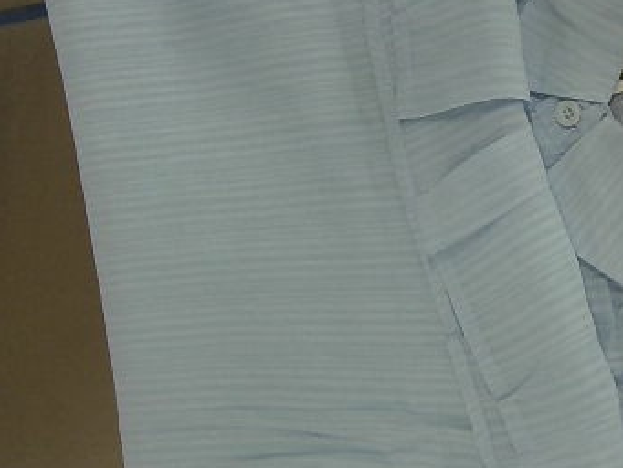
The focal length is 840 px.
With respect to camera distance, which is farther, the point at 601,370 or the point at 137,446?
the point at 137,446

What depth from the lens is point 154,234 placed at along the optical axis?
1.483ft

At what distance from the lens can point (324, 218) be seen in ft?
1.372

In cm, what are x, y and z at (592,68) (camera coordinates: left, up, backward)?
(-12.7, 7.5, -36.9)

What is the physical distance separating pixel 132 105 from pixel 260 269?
114 millimetres

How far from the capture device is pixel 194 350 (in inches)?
17.41

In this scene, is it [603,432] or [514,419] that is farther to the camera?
[514,419]

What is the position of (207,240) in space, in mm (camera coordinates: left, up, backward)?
(52, -3, -441)

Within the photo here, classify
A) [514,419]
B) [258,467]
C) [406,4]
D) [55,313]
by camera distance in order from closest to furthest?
[514,419]
[406,4]
[258,467]
[55,313]

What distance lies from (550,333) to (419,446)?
86mm

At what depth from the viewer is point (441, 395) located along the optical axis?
388mm

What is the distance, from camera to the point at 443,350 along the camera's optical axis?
0.388m

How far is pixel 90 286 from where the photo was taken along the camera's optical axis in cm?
53.1

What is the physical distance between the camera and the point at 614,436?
0.340 meters

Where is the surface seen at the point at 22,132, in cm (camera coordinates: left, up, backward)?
(18.3, 6.5, -56.2)

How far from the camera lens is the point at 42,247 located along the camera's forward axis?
0.552 m

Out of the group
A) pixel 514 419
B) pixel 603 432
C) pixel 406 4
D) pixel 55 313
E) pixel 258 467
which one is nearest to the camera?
pixel 603 432

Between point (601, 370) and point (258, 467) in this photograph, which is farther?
point (258, 467)

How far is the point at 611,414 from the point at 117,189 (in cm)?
27.2

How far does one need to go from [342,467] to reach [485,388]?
84 millimetres

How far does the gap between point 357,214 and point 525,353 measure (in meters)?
0.107

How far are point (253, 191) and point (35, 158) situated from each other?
19.2cm

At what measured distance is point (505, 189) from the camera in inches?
14.34
